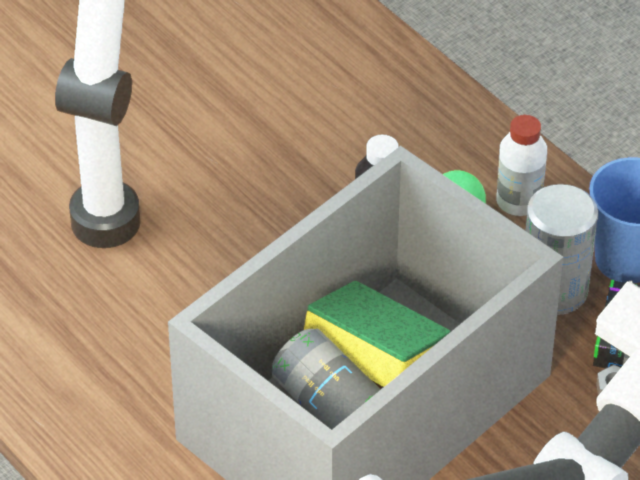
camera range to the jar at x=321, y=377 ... 2.24 metres.
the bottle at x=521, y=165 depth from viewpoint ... 2.47 metres.
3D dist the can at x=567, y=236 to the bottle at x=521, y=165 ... 0.14 metres.
